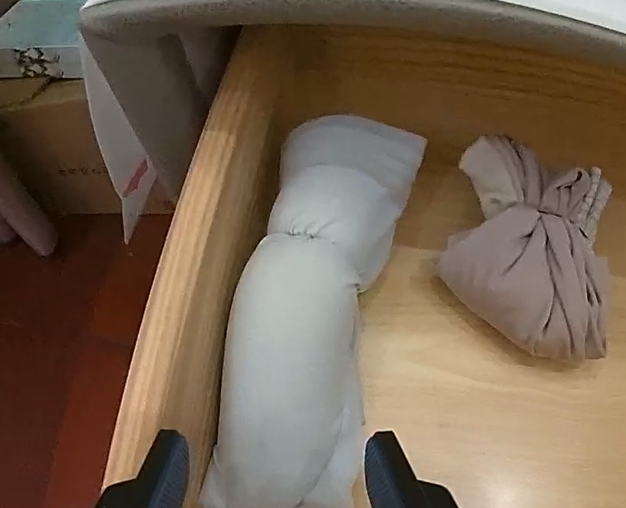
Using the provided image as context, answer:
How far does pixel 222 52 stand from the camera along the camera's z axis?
0.709 ft

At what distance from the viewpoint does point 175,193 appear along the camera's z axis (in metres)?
0.23

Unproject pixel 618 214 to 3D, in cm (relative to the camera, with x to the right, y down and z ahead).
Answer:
(18.1, -2.8, 24.2)

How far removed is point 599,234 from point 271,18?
0.21 meters

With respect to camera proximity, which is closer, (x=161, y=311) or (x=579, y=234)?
(x=161, y=311)

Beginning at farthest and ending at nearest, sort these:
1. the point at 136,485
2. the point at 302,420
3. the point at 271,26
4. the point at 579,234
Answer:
the point at 271,26 > the point at 579,234 > the point at 302,420 > the point at 136,485

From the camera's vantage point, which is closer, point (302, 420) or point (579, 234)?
point (302, 420)

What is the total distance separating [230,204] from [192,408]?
3.12 inches

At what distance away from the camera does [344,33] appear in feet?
0.88

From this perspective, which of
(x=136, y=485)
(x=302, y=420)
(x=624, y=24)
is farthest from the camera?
(x=302, y=420)

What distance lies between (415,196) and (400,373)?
0.10 meters

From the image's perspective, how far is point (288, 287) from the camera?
17.1 centimetres

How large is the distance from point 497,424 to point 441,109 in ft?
0.61

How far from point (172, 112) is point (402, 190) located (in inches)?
4.21

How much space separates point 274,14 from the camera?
0.14 m

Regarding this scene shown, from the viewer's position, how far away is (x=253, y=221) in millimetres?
207

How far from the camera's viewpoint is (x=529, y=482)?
179 mm

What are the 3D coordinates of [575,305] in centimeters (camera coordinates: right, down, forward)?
(11.1, 1.9, 17.9)

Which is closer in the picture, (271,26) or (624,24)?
(624,24)

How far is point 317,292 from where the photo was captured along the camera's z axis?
0.17 meters

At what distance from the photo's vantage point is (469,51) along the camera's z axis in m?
0.26

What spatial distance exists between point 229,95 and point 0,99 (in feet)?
1.50

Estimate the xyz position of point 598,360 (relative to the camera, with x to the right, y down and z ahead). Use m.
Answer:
(0.143, 0.048, 0.203)
